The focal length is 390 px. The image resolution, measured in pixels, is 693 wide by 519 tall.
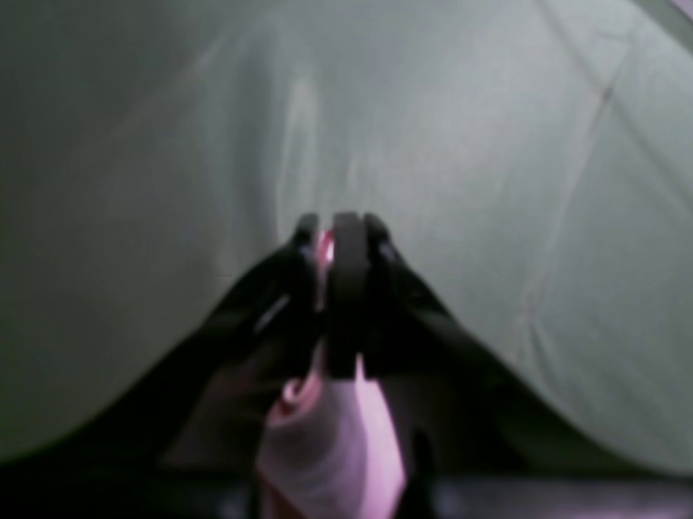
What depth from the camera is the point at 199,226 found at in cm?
18.6

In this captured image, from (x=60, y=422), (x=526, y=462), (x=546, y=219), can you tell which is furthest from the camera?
(x=546, y=219)

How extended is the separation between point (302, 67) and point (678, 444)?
0.306 meters

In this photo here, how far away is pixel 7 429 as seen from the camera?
13.6cm

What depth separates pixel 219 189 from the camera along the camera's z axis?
19.6 cm

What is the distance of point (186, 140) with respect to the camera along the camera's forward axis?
0.662 feet

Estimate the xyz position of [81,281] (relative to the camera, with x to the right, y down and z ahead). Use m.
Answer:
(-0.113, 0.009, 0.162)

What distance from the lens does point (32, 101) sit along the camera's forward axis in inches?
7.40

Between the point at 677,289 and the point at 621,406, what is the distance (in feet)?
0.341

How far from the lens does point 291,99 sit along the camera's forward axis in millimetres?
232

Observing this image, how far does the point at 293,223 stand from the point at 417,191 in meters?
0.078

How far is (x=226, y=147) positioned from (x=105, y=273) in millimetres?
87

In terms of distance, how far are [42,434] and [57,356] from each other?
0.028 meters

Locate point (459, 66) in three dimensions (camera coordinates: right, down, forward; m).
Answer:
(0.081, -0.140, 0.288)

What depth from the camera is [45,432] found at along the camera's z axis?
5.46 inches

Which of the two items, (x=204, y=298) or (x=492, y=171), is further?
(x=492, y=171)

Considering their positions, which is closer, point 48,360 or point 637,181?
point 48,360

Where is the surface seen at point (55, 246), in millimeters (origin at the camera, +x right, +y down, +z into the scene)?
(-126, -5, 165)

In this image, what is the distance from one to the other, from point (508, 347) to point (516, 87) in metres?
0.201

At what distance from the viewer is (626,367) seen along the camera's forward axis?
22.6 centimetres

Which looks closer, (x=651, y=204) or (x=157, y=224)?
(x=157, y=224)

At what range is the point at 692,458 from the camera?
0.710 feet

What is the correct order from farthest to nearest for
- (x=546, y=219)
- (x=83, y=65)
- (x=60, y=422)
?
(x=546, y=219)
(x=83, y=65)
(x=60, y=422)
